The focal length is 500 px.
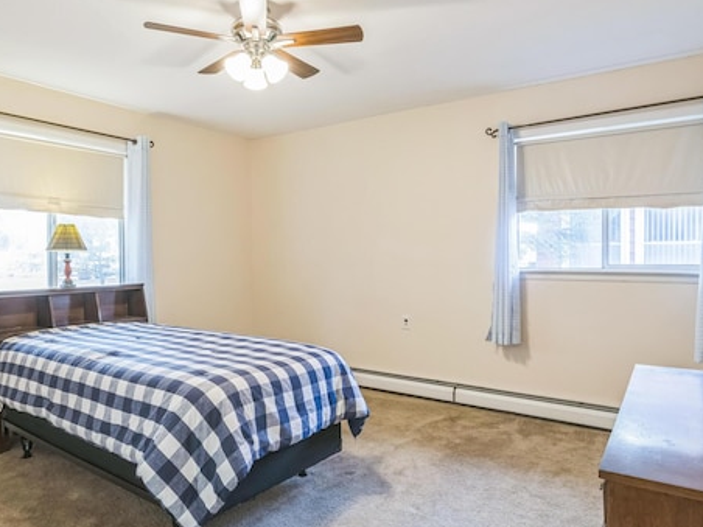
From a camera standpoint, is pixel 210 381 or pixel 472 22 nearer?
pixel 210 381

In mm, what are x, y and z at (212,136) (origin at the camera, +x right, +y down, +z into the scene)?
(-1409, -1280, 4963)

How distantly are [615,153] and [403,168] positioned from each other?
1606 mm

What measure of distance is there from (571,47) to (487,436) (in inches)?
100

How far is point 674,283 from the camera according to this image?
3.44 metres

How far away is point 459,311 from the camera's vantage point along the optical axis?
13.9 ft

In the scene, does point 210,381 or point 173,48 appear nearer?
point 210,381

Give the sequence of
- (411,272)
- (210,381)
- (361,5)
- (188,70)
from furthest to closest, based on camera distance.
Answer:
(411,272) → (188,70) → (361,5) → (210,381)

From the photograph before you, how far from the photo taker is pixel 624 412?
1.52 m

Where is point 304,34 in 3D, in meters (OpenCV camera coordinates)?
(-0.22, -1.05, 2.32)

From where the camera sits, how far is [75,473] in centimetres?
272

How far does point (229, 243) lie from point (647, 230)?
144 inches

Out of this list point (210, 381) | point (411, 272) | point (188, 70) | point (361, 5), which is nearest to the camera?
point (210, 381)

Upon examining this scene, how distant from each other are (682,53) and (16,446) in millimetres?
4938

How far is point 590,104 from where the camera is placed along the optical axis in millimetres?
3682

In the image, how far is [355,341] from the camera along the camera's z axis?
481 cm

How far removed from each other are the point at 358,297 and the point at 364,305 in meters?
0.10

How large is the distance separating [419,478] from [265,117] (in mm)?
3310

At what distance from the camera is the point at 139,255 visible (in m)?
4.08

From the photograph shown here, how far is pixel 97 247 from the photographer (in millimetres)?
4035

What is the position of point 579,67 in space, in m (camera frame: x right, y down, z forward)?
(1.54, -1.33, 3.57)

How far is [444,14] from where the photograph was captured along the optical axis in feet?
8.92

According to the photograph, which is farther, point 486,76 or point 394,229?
point 394,229
